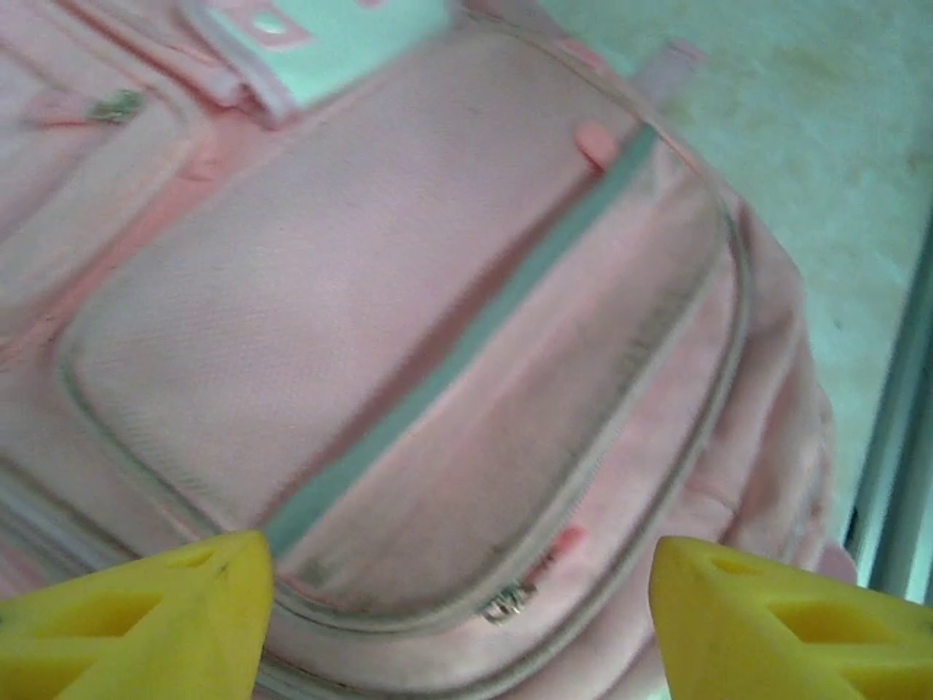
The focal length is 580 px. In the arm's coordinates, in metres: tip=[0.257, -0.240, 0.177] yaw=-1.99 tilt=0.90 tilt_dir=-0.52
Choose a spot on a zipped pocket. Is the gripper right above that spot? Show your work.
Zipped pocket: pixel (381, 323)
Where the gripper would land: (436, 584)
Error right in the picture ≈ -0.018 m
Error up in the picture ≈ 0.072 m
Picture right, in the arm's axes = (cos(yaw), sin(yaw)) = (cos(-1.99), sin(-1.99)) = (-0.407, -0.913)
Picture up, in the arm's axes = (-sin(yaw), cos(yaw)) = (0.913, -0.407)
Move = error right × picture right + error up × picture up = -0.018 × (-0.407, -0.913) + 0.072 × (0.913, -0.407) = (0.073, -0.013) m
New position = tip + move = (0.257, -0.240) + (0.073, -0.013) = (0.330, -0.253) m
Distance to move = √(0.073² + (-0.013)²) = 0.074 m
Lined up (within 0.02 m)? 0.074 ≥ 0.02, so no
